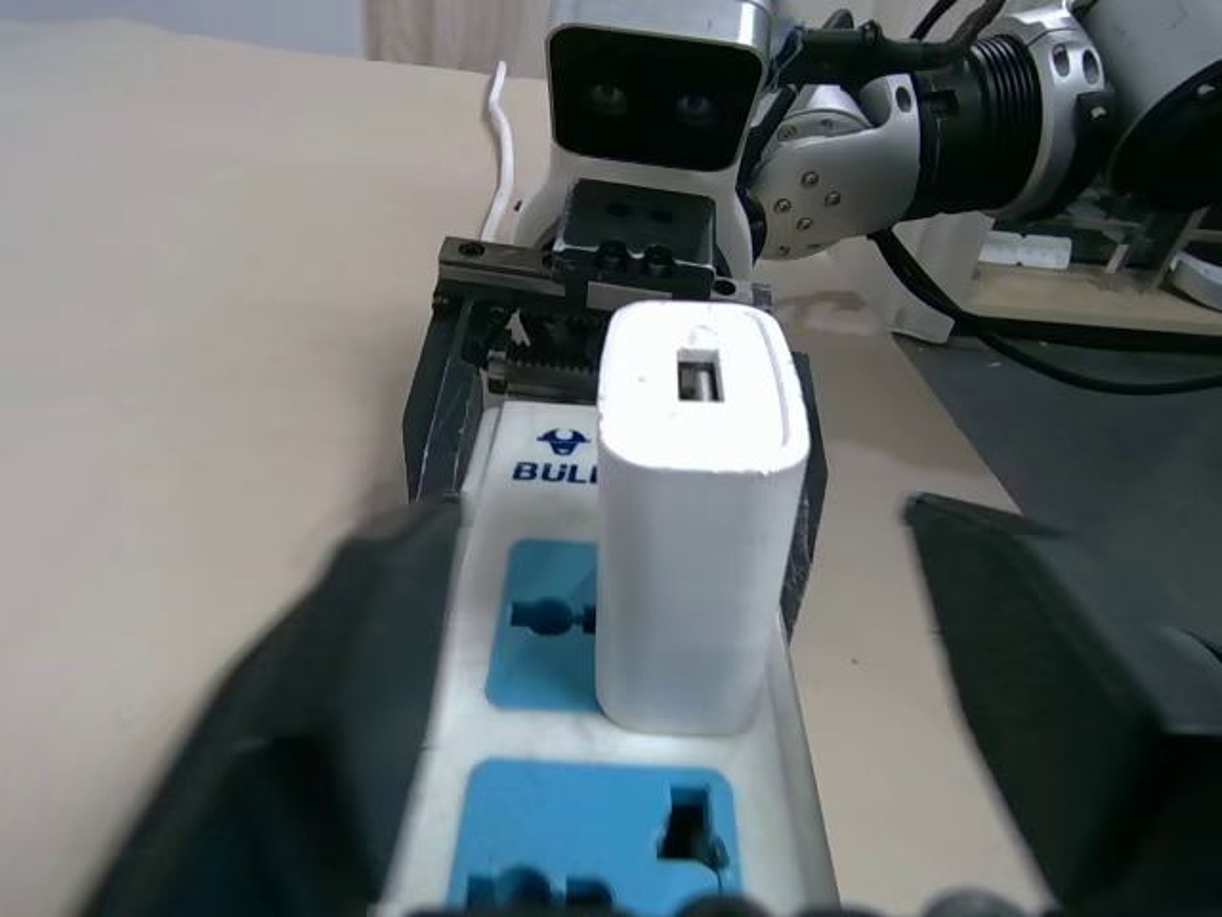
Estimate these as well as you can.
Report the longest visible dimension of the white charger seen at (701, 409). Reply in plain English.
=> around 6.1 centimeters
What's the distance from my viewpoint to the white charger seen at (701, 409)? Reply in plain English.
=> It's about 9.2 centimeters away.
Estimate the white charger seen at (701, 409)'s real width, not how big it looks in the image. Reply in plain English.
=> Around 2.3 centimeters across.
